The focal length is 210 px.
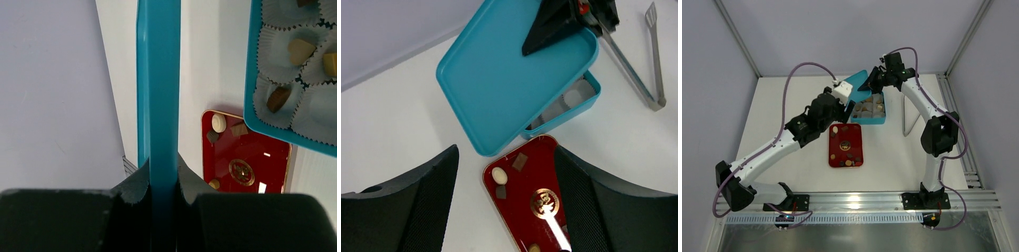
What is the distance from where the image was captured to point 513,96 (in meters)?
0.258

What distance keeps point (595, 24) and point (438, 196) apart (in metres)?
0.215

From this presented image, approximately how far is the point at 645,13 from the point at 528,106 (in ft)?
1.660

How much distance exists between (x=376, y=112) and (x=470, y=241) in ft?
1.223

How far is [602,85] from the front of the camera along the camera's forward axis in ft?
1.545

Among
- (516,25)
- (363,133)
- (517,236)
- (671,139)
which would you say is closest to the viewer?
(516,25)

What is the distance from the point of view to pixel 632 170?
1.326 feet

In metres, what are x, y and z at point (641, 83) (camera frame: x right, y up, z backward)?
(0.286, 0.093, -0.449)

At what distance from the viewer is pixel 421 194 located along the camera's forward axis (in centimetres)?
8.6

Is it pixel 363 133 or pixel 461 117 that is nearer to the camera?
pixel 461 117

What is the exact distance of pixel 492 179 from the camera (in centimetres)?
42.1

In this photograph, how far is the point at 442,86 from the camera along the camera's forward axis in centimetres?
33.4

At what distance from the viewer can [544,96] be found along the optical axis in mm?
234

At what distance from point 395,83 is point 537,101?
0.444 meters

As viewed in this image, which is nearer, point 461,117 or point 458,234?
point 461,117

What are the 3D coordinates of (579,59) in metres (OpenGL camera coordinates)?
(0.073, 0.069, -0.218)

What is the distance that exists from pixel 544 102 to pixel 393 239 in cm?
19.3

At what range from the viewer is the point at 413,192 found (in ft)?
0.258

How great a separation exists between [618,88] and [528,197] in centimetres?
31.1

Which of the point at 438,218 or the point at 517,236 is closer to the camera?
the point at 438,218

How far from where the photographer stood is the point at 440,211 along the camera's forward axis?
0.109 m

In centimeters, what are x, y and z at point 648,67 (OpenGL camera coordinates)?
(31.9, 13.4, -47.4)

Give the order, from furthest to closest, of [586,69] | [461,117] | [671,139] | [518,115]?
1. [671,139]
2. [461,117]
3. [518,115]
4. [586,69]
